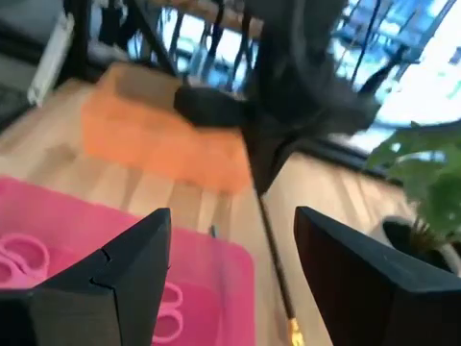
If the scissors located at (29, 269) should be pushed toward the potted plant, do the fingers go on its left or right side in the camera image?
=> Left.
Zoomed in at the bottom of this image and scrolling up, which of the scissors or the potted plant comes into view first?
=> The scissors.
Sliding a ruler held flat across the picture from its top edge downward, which of the scissors or the potted plant does the ruler reach first?
=> The potted plant.
In a left-right flipped copy of this picture, which side would the potted plant be on relative to the scissors, right or left?
=> Left.
